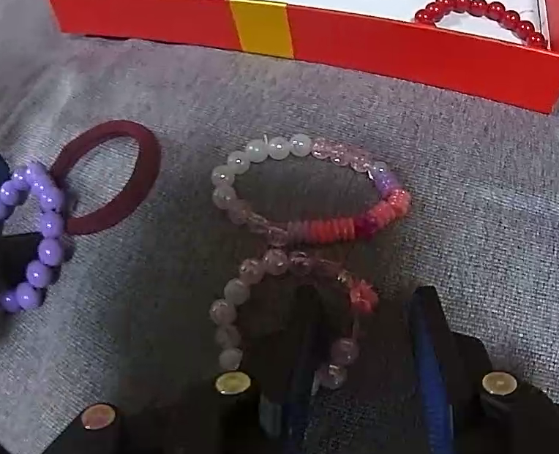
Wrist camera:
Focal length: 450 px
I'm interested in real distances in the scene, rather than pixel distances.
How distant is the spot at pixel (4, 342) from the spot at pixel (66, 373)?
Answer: Around 3.1 centimetres, point to point.
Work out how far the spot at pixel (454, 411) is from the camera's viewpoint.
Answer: It's 7.2 centimetres away.
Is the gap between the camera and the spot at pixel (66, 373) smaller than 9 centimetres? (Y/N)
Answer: N
